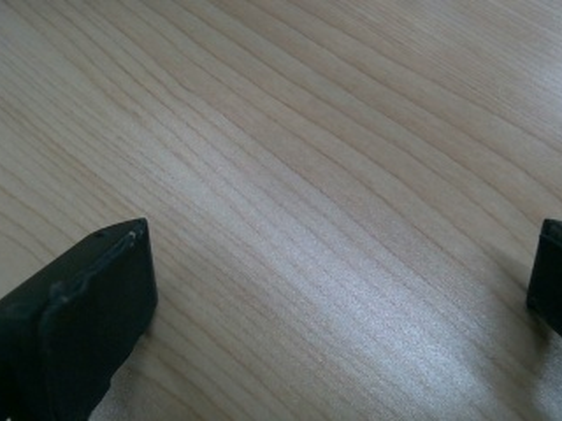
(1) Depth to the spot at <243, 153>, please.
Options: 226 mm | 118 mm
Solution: 118 mm
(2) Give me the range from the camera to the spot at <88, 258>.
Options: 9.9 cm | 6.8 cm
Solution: 6.8 cm
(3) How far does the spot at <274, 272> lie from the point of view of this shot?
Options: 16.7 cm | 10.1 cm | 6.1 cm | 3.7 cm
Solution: 10.1 cm
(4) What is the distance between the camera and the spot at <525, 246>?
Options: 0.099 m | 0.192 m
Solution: 0.099 m
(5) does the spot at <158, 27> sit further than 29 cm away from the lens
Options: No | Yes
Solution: No
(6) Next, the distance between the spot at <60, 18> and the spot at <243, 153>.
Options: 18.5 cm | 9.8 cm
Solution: 9.8 cm
